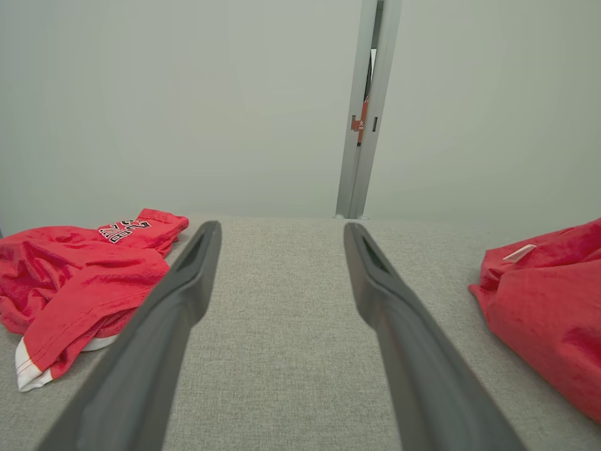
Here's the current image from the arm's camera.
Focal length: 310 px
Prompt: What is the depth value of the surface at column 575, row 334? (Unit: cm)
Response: 24 centimetres.

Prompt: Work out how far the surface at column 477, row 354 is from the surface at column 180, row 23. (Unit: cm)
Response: 75 centimetres.

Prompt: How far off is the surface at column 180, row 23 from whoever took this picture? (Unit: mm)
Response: 603 millimetres.

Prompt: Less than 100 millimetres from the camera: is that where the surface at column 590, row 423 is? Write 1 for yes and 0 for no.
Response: 0

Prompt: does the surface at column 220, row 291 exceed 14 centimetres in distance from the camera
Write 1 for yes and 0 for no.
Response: 1

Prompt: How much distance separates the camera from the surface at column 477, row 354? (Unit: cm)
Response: 28 centimetres.

